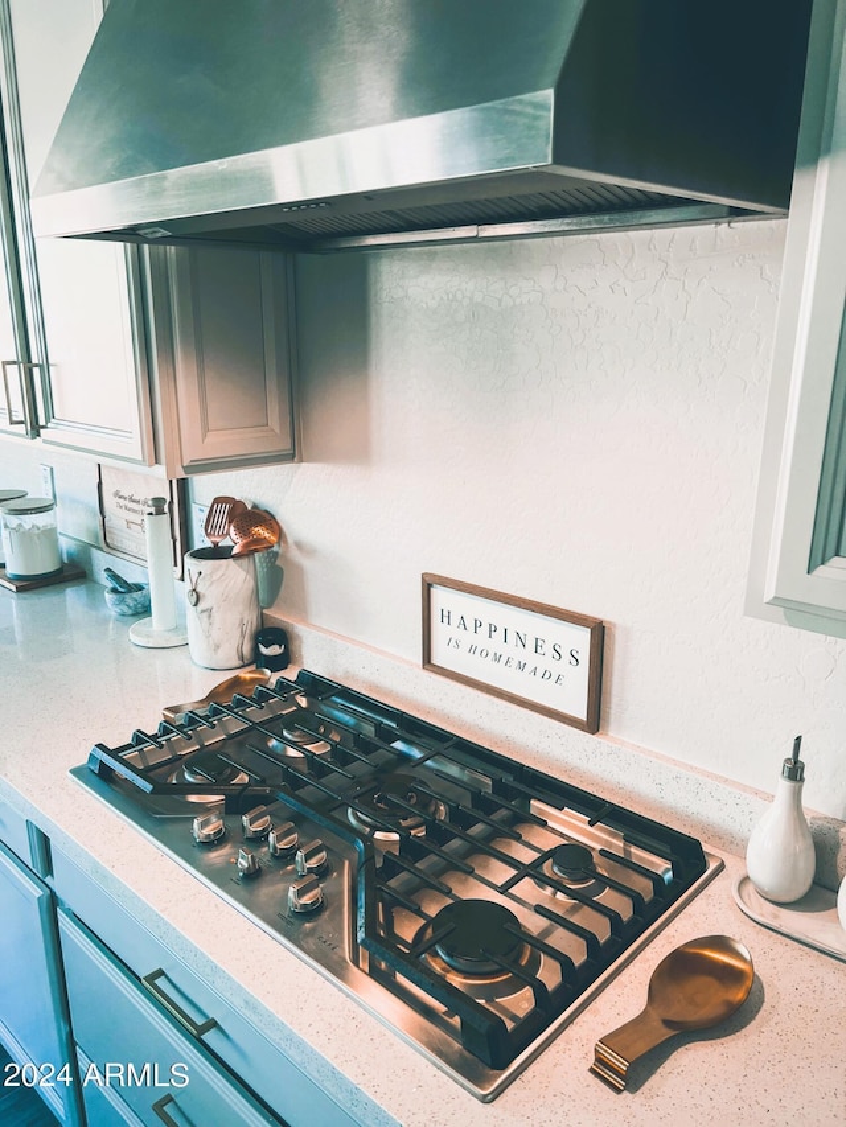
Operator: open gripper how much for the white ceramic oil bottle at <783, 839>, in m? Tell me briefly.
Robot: Just about 0.08 m.
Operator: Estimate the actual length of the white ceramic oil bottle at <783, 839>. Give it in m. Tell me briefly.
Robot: Estimated 0.20 m.
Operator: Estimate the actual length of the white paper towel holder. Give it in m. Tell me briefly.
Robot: Estimated 0.29 m.
